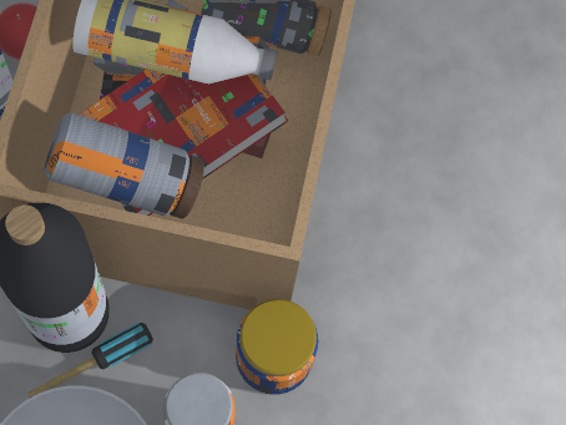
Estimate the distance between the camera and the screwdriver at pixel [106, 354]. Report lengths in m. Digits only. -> 1.25
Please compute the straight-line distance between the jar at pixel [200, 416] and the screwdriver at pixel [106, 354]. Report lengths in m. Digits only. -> 0.17
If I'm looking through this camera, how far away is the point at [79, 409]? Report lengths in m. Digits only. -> 1.24
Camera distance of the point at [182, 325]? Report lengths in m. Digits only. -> 1.29
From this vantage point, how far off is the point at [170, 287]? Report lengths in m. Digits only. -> 1.28
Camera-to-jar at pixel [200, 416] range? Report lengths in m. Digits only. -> 1.12
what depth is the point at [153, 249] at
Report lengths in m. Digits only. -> 1.16
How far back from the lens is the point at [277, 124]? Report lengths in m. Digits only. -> 1.22
